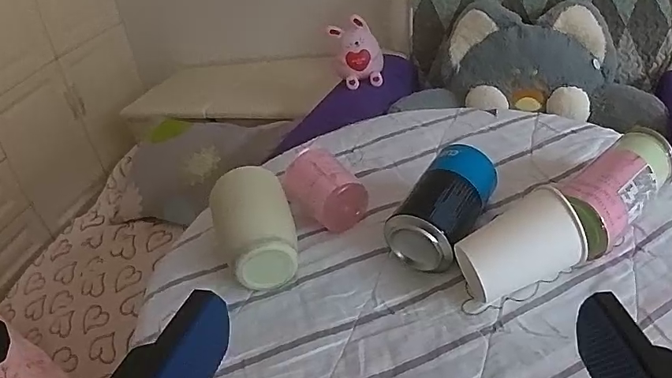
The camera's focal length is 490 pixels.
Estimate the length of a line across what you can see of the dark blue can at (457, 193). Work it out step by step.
Real span ≈ 12.7 cm
Endpoints: (405, 263), (486, 155)
Span in the image = √((486 - 405)² + (263 - 155)²) = 135 px
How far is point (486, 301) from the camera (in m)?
0.358
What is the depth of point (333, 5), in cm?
154.2
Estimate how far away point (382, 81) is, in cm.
113.7
